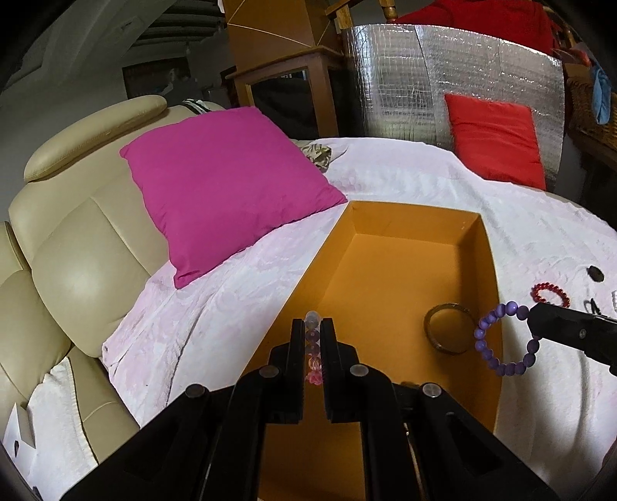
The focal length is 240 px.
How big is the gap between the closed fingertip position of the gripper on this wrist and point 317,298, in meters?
0.151

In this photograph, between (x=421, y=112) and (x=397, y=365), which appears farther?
(x=421, y=112)

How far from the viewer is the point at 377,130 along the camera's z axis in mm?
922

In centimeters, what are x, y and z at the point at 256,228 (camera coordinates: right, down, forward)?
(-9.3, -6.5, 41.8)

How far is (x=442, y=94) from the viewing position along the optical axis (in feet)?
2.218

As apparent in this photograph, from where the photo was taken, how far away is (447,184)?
1.570ft

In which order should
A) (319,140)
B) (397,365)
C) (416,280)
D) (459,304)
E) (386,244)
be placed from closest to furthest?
(397,365), (459,304), (416,280), (386,244), (319,140)

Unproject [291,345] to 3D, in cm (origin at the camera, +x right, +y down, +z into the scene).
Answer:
(-0.7, 3.5, 9.9)

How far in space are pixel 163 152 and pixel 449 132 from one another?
1.045 meters

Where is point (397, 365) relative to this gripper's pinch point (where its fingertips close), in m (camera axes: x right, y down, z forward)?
(0.086, 0.062, 0.072)

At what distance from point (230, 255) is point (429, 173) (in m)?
0.502

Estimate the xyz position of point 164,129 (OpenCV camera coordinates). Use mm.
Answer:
(-313, -296, 387)

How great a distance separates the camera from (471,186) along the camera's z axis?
44.3 centimetres

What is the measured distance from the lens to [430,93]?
69.8 centimetres

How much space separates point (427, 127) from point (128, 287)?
3.827 ft

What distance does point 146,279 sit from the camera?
38.5 cm

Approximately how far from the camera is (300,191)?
0.461 m

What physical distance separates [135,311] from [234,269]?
216 millimetres

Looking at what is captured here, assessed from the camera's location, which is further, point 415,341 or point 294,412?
point 415,341

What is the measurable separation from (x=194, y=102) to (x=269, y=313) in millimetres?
875

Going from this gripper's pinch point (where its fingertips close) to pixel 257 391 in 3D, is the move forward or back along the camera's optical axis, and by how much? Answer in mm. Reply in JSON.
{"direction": "back", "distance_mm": 63}

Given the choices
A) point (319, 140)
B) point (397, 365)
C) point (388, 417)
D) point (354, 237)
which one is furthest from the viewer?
point (319, 140)

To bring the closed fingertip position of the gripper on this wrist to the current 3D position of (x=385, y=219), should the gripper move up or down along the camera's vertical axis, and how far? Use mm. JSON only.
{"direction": "up", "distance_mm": 103}

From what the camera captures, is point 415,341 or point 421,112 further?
point 421,112

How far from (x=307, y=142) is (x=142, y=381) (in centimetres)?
81.1

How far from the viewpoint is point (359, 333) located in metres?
0.240

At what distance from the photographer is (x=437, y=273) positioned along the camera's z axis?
276 mm
